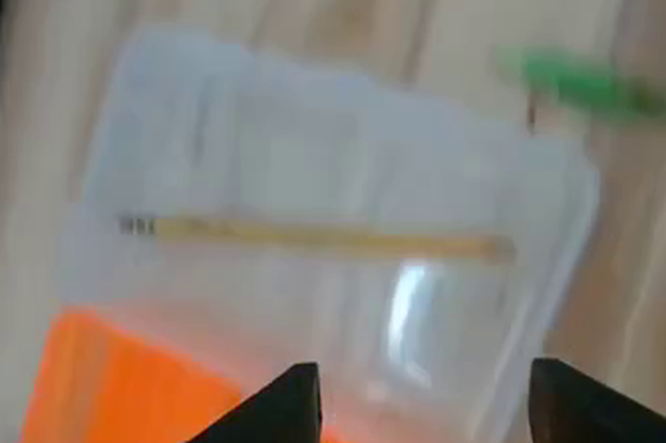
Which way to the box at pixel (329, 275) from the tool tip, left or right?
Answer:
left
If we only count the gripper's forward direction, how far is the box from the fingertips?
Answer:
approximately 17.6 cm
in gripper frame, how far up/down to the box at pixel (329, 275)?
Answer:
4.1 cm down
